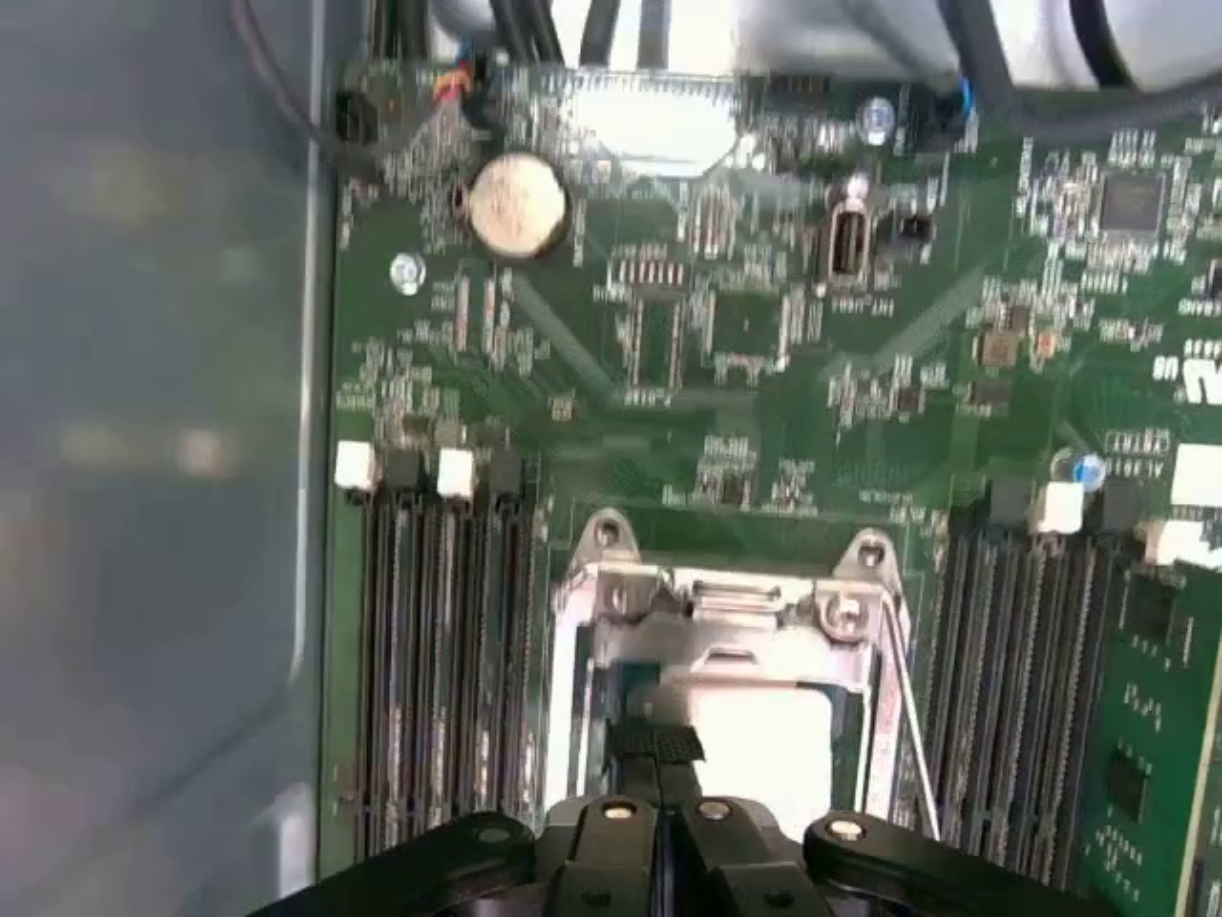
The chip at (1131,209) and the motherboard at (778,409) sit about 3 in from each other.
